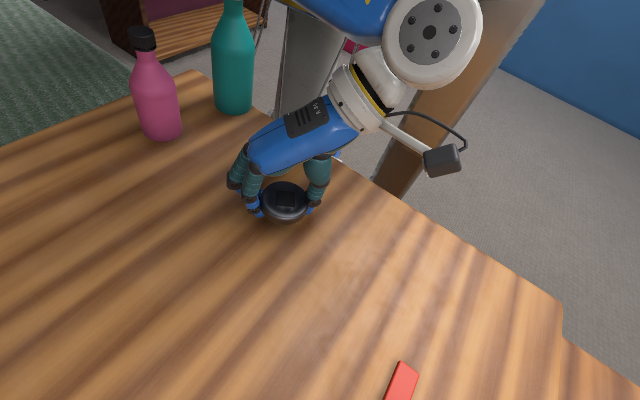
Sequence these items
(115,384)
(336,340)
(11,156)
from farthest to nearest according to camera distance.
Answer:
(11,156)
(336,340)
(115,384)

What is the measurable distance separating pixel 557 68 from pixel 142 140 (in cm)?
323.9

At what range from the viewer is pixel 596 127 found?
245.9cm

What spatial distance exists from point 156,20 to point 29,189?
1933mm

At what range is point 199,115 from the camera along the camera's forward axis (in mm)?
436

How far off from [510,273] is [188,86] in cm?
53.3

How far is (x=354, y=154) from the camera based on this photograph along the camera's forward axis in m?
1.581

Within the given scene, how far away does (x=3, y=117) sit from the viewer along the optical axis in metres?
0.541

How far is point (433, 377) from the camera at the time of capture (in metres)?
0.292

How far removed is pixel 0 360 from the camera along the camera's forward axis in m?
0.228

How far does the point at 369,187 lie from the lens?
0.427 meters

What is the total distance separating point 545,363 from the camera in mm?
328

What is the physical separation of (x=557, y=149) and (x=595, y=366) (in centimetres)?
223.2

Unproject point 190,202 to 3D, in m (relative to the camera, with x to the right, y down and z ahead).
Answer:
(-0.149, 0.003, 0.347)

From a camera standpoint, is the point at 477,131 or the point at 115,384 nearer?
the point at 115,384

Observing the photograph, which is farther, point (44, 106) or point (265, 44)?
point (265, 44)

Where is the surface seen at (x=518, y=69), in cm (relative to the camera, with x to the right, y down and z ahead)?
(175.5, -115.4, 266.8)

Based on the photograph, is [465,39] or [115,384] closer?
[465,39]

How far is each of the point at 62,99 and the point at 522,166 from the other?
2.179 m

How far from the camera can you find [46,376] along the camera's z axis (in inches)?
9.01

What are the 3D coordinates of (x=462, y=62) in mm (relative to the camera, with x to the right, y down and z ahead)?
(100, -97, 212)

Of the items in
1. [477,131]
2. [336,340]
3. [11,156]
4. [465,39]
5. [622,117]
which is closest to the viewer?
[465,39]

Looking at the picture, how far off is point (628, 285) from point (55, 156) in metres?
2.169
